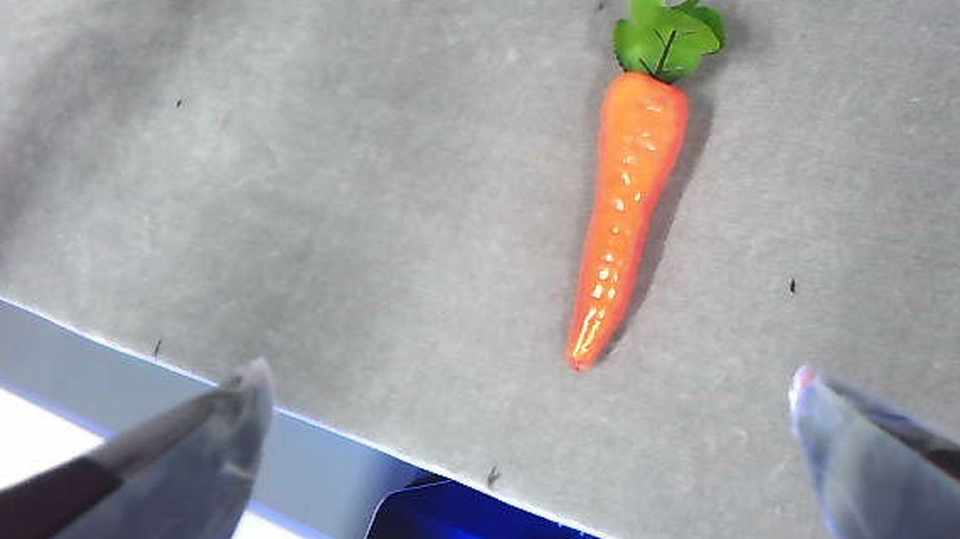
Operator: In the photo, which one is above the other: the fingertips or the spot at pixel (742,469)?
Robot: The fingertips.
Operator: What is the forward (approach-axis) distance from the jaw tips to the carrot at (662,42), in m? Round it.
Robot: 0.24m.
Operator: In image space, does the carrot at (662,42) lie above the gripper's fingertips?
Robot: Yes.
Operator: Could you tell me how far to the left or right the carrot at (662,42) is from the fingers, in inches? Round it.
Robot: Right 2in.
